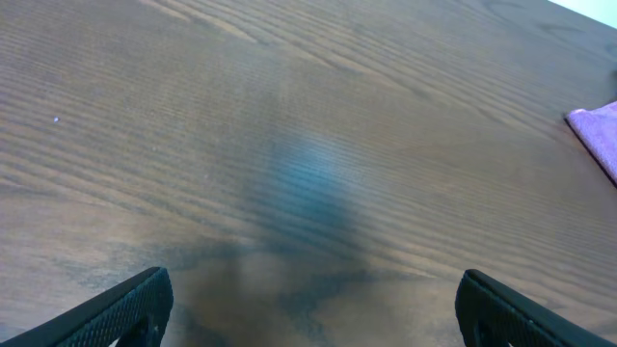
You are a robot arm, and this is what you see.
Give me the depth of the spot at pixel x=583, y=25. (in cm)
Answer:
around 52.7 cm
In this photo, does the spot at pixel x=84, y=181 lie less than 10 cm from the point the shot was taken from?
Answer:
no
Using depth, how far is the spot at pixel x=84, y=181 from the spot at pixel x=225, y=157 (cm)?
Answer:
around 8.6 cm
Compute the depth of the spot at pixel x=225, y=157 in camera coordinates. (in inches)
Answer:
around 8.8 in
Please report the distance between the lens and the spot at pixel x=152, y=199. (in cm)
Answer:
around 19.5 cm
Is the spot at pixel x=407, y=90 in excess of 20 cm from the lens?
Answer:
yes
